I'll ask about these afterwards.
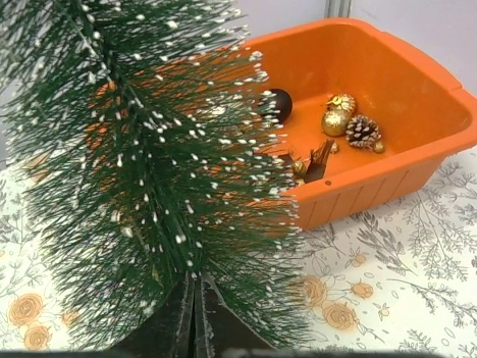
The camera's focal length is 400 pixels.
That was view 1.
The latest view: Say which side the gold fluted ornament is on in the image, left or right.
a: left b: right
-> b: right
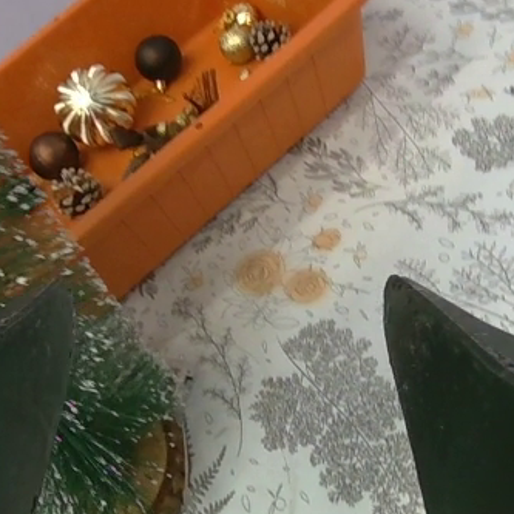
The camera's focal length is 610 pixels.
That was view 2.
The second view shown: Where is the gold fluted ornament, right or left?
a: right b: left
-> b: left
